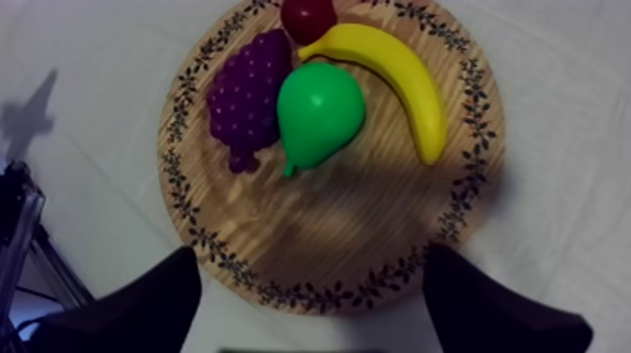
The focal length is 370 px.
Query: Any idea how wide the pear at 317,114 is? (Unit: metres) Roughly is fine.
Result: 0.06 metres
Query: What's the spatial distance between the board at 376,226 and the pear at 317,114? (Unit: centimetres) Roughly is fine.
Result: 9 centimetres
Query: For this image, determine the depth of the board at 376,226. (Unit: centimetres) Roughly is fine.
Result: 27 centimetres
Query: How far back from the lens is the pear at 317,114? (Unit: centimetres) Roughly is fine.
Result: 25 centimetres
